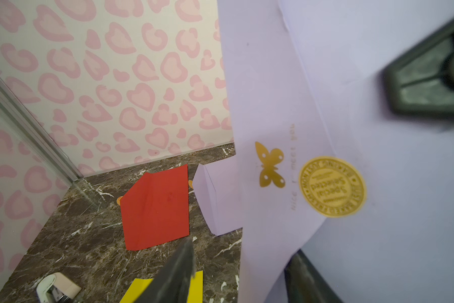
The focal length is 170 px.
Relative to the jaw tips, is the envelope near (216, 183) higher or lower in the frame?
higher
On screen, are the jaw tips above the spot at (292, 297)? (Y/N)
Y
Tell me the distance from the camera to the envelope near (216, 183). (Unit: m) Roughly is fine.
0.46
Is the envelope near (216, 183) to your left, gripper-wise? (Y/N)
Y
